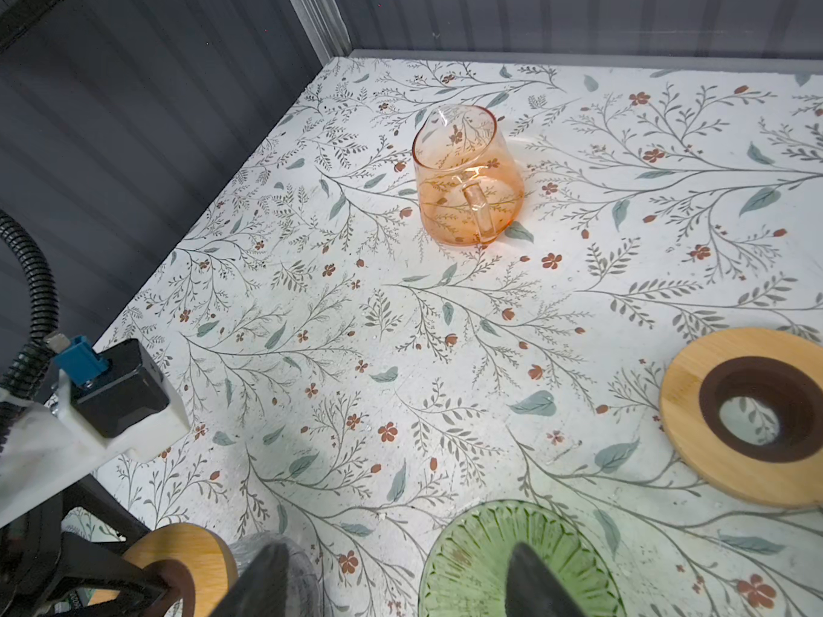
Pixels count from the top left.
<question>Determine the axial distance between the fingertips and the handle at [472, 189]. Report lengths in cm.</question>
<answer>28.6</answer>
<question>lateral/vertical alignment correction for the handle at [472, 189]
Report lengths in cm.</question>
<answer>6.6 to the right; 3.5 up</answer>
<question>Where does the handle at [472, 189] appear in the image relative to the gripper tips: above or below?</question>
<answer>above</answer>
